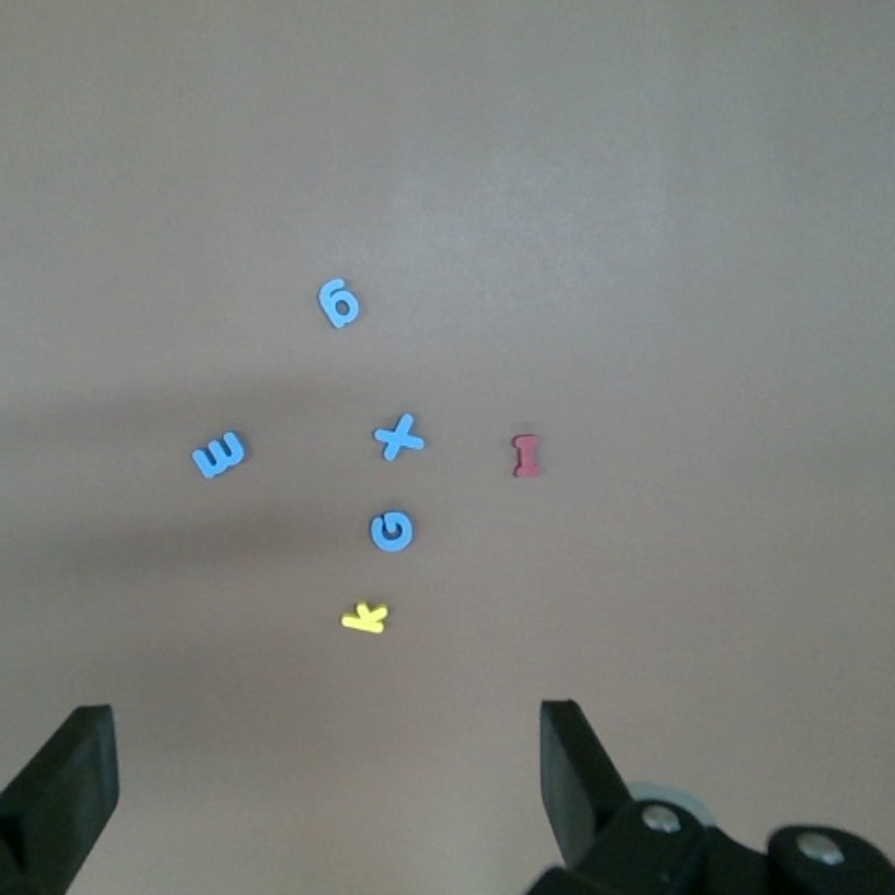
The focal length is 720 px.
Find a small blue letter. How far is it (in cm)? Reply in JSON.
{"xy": [213, 461], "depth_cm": 55.1}
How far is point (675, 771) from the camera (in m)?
0.606
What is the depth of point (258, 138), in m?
0.510
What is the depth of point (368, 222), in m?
0.521
